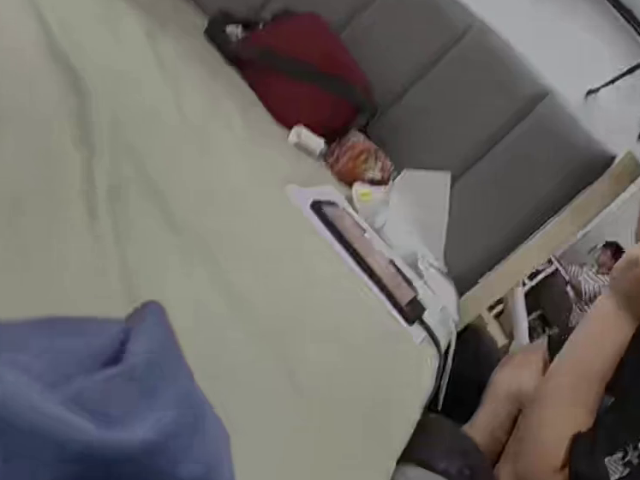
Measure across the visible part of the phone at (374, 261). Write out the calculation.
True span ≈ 16.6 cm
Edges: (321, 199), (421, 317)
Apparent span = sqrt((421 - 321)^2 + (317 - 199)^2) = 155 px
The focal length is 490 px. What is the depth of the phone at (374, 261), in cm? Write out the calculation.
Distance from the camera = focal length * true span / apparent span = 490 * 16.6 / 155 = 52.5 cm
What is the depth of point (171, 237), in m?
0.275
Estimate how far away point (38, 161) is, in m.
0.233
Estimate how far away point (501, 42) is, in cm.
66.3
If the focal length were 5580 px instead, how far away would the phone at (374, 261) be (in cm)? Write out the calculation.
Distance from the camera = focal length * true span / apparent span = 5580 * 16.6 / 155 = 597.6 cm
